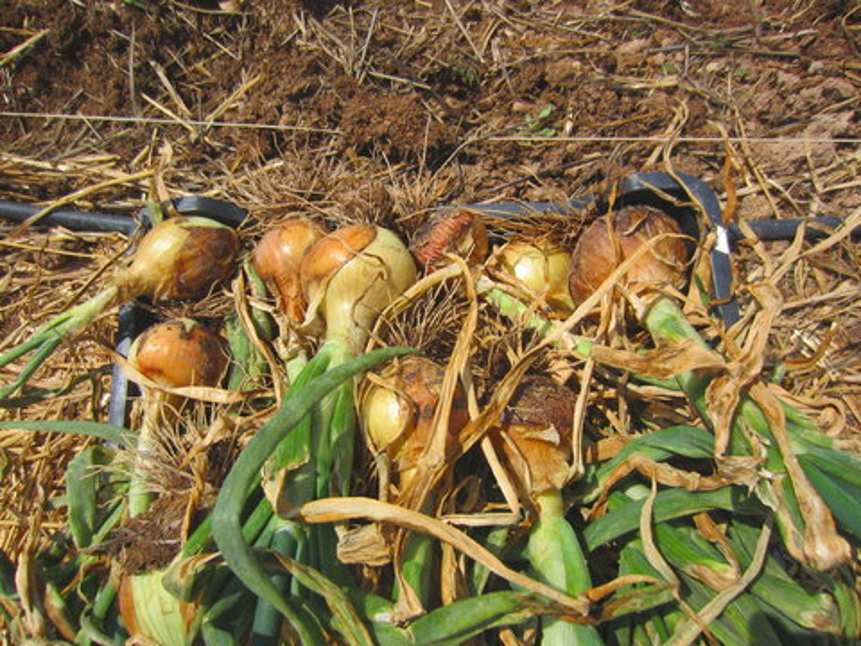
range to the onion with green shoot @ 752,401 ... 41.7 centimeters.
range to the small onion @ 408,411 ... 45.1 centimeters.
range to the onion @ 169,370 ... 54.0 centimeters.
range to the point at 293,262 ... 56.5 centimeters.
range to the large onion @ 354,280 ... 51.8 centimeters.
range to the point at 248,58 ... 74.0 centimeters.
